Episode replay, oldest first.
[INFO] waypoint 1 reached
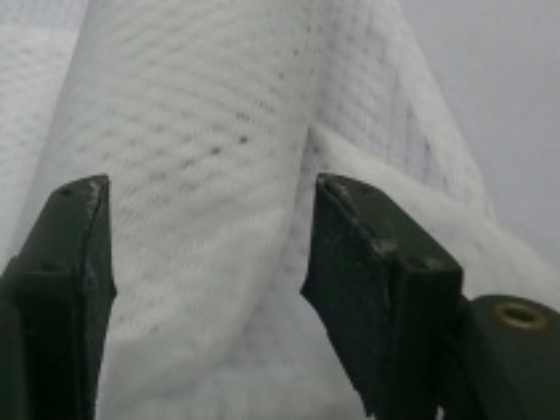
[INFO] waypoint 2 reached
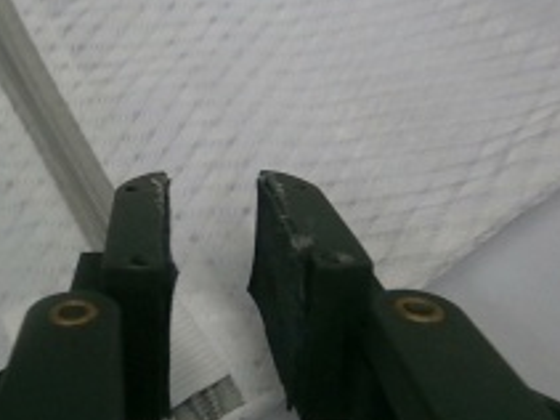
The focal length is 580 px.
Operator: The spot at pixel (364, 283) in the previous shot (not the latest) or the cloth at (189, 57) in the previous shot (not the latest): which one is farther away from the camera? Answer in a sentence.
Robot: The cloth at (189, 57) in the previous shot (not the latest) is farther.
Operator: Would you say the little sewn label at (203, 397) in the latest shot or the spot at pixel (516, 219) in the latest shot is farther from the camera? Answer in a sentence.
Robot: The spot at pixel (516, 219) in the latest shot is deeper.
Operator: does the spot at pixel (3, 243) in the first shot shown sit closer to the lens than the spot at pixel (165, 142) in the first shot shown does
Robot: No
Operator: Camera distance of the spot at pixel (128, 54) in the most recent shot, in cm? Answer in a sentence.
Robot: I'd estimate 16 cm.
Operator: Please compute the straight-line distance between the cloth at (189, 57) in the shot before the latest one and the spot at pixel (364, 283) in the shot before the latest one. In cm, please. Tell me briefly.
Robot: Best guess: 9 cm.
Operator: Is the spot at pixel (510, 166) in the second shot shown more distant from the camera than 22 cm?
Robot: No
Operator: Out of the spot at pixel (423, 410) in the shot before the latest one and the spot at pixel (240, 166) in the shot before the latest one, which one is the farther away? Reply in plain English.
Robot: The spot at pixel (240, 166) in the shot before the latest one, by depth.
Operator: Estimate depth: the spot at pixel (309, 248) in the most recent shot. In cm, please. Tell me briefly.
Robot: 8 cm from the camera.
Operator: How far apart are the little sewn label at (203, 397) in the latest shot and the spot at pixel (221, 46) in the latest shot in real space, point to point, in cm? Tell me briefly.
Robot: Approximately 10 cm.
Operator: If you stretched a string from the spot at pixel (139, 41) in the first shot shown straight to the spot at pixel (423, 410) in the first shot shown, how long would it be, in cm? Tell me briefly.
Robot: About 12 cm apart.
